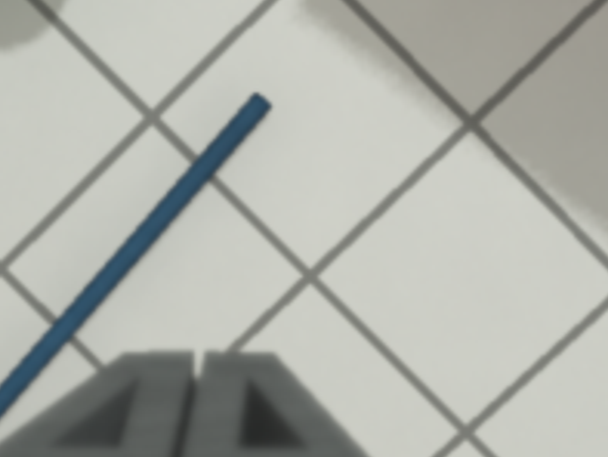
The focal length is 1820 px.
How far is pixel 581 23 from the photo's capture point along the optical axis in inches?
12.86

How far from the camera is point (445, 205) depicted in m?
0.337

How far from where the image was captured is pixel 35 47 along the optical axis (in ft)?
1.111

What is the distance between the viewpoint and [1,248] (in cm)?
34.8
